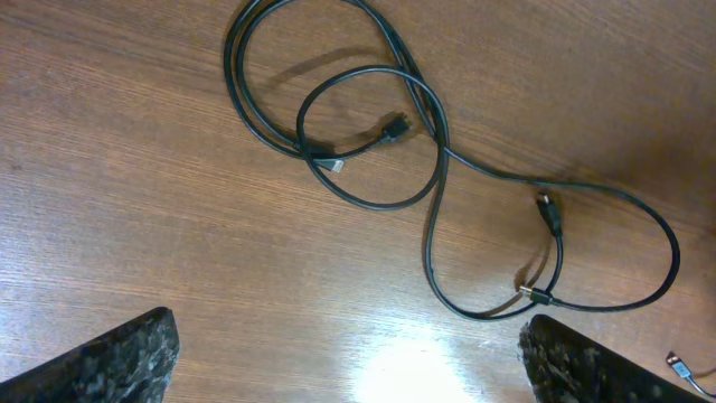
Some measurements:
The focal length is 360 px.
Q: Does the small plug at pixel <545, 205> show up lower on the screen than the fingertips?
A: No.
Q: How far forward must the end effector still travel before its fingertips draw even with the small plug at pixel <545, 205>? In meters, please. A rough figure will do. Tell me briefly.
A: 0.27 metres ahead.
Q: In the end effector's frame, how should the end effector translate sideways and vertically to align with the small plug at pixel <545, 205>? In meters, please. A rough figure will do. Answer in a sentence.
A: To center the small plug at pixel <545, 205> on the tool axis, the gripper moves 0.19 metres to the right and 0.10 metres down.
